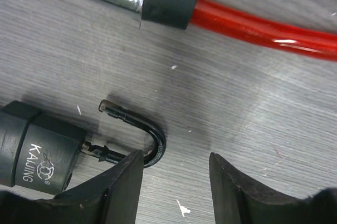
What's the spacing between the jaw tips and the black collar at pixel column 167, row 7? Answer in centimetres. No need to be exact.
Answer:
9 centimetres
